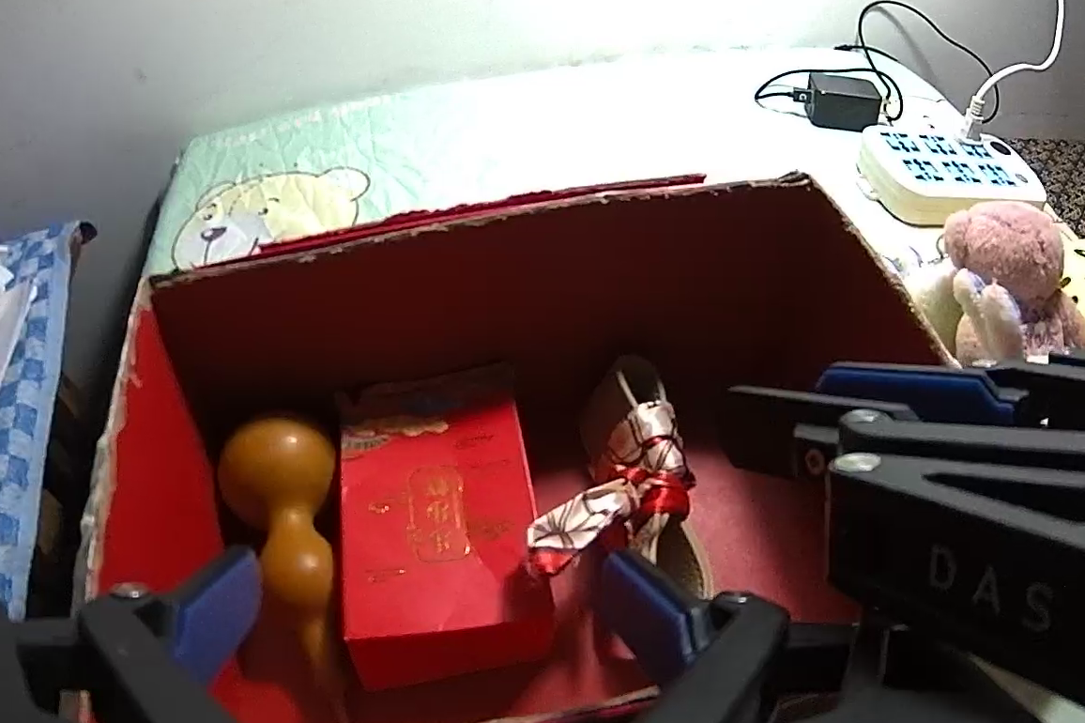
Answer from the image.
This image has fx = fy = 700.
The side of the image the red packet must move toward to reach the plush toy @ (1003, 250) is the right.
The red packet is the target; the vertical direction the red cardboard box @ (732, 284) needs to travel in the image is down.
The horizontal direction the red cardboard box @ (732, 284) must move in the image to reach the plush toy is right.
